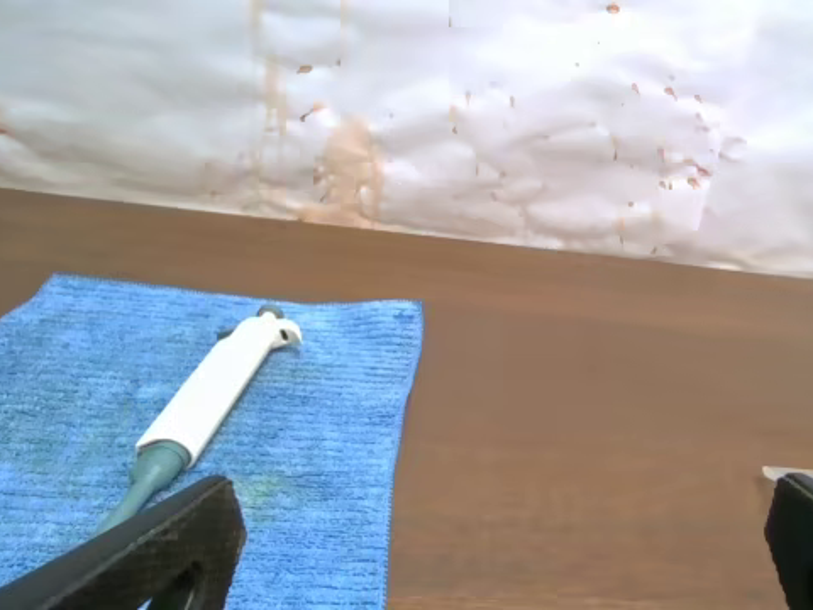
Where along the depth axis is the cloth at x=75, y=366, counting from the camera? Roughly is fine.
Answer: 14 in.
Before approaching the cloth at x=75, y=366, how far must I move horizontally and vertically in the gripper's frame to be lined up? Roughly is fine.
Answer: 11 in to the left / 5 in down.
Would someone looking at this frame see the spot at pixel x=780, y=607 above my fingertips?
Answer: No.
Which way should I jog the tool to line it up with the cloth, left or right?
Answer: Left.
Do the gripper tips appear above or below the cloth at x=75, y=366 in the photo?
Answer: Below.
